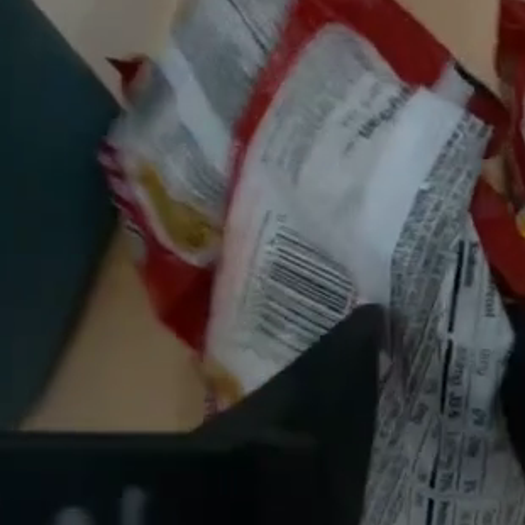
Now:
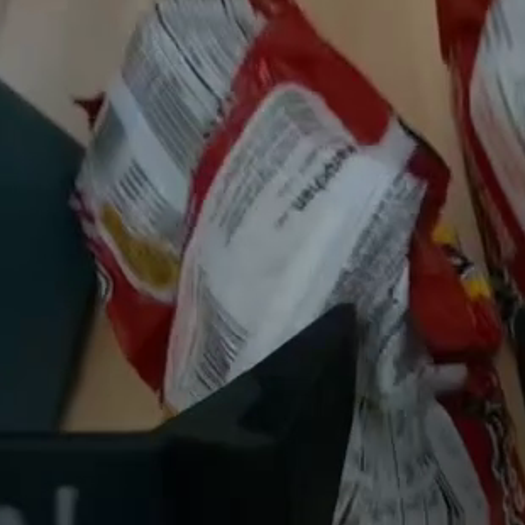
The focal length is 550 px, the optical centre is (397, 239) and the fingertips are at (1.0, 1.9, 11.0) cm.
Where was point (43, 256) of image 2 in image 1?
[65, 211]
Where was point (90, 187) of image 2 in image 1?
[126, 144]
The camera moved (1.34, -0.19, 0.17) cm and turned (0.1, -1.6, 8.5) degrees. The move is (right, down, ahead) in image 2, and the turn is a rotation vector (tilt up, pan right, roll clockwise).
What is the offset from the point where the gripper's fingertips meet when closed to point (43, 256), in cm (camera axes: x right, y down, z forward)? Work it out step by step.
In image 1: (65, 211)
Lens distortion: small
Without the rotation = (65, 211) rotated by (-0.1, 1.6, -8.5) degrees = (85, 260)
Shift in x = 85 − 43 = 42 px
Pixels from centre = 85 − 397 = -312 px
Depth = (focal length × move right − pixels from centre × move ahead) ÷ shift = (550 × 1.34 − (-312) × 0.17) ÷ 42 = (737 − (-53.04)) ÷ 42 = 790.04 ÷ 42 = 18.8 cm
Right of the camera = (x − centre x) × depth ÷ focal length = (43 − 397) × 18.8 ÷ 550 = -12.1 cm
Down from the camera = (y − centre y) × depth ÷ focal length = (256 − 239) × 18.8 ÷ 550 = 0.6 cm
Offset = (right, down, depth) − fingertips = (-12.1, 0.6, 18.8) − (1.0, 1.9, 11.0) = (-13.1, -1.3, 7.8) cm
Between the fingers? no
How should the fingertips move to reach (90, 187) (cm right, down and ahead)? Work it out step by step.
In image 1: (126, 144)
Lens distortion: small
Without the rotation = (126, 144) rotated by (-0.1, 1.6, -8.5) degrees = (134, 186)
Shift in x = 134 − 90 = 44 px
Pixels from centre = 134 − 397 = -263 px
Depth = (focal length × move right − pixels from centre × move ahead) ÷ shift = (550 × 1.34 − (-263) × 0.17) ÷ 44 = (737 − (-44.71)) ÷ 44 = 781.71 ÷ 44 = 17.8 cm
Right of the camera = (x − centre x) × depth ÷ focal length = (90 − 397) × 17.8 ÷ 550 = -9.9 cm
Down from the camera = (y − centre y) × depth ÷ focal length = (187 − 239) × 17.8 ÷ 550 = -1.7 cm
Offset = (right, down, depth) − fingertips = (-9.9, -1.7, 17.8) − (1.0, 1.9, 11.0) = (-10.9, -3.6, 6.8) cm
Between the fingers? no
